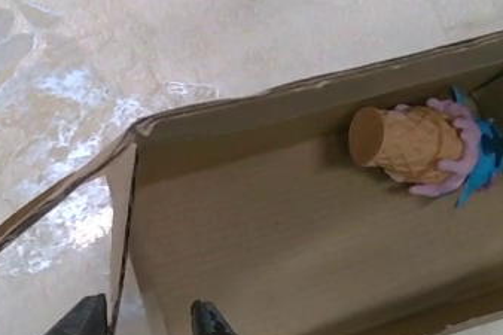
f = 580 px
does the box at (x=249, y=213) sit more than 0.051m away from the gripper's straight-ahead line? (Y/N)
Y
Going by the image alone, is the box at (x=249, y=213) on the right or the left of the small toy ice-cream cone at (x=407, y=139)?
left
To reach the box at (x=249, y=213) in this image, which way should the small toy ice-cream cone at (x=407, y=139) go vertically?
down
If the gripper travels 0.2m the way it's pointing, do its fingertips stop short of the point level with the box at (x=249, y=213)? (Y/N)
N
